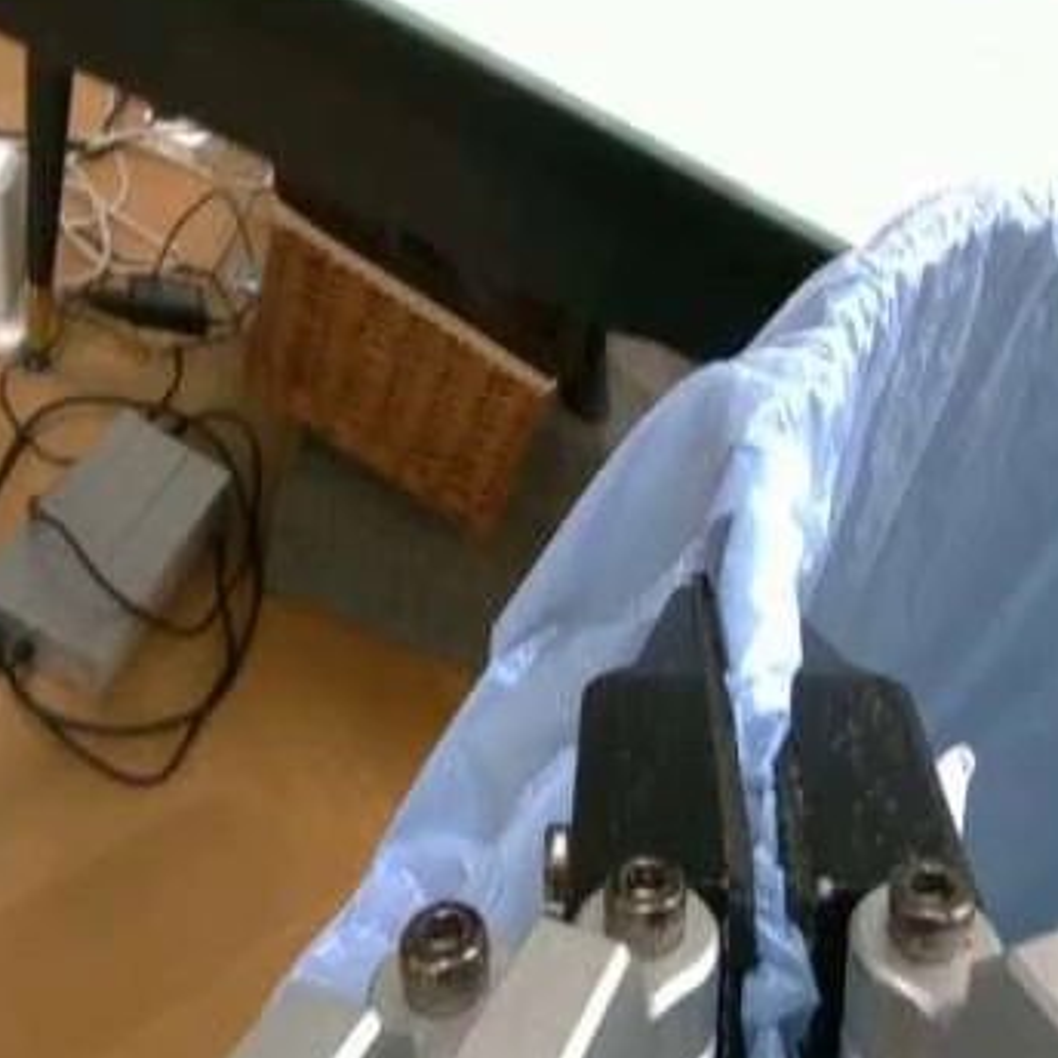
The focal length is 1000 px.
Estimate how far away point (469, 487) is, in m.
1.087
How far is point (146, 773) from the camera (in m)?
0.940
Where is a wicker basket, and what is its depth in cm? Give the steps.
Location: (370, 364)
Opposite edges: (339, 446), (430, 300)
Size in pixels = sqrt((430 - 339)^2 + (446 - 300)^2) = 172 px
Actual size ≈ 17.2 cm
Depth = focal length * actual size / size in pixels = 1000 * 17.2 / 172 = 100.0 cm
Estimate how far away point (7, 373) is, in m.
1.111
